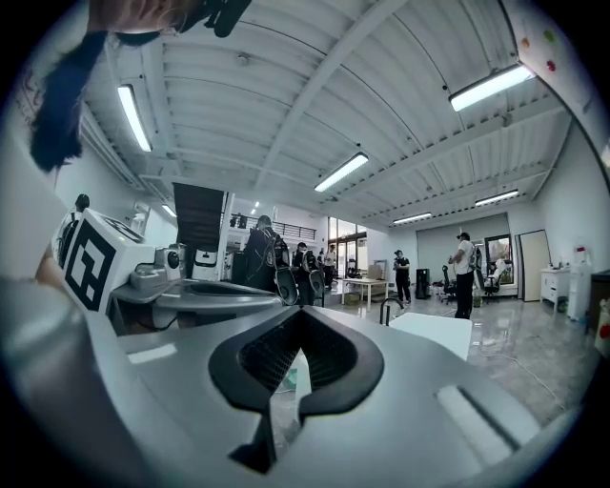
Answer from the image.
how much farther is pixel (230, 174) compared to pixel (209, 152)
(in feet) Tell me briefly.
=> From the camera, pixel (230, 174) is more distant than pixel (209, 152) by 2.2 ft.
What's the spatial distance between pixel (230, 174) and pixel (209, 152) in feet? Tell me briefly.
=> Pixel (230, 174) and pixel (209, 152) are 2.3 ft apart.
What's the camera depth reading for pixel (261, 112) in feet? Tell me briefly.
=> The distance between the lens and pixel (261, 112) is 4.4 ft.
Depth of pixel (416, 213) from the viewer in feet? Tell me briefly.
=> The depth of pixel (416, 213) is 11.4 ft.
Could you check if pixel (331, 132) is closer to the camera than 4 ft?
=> nope
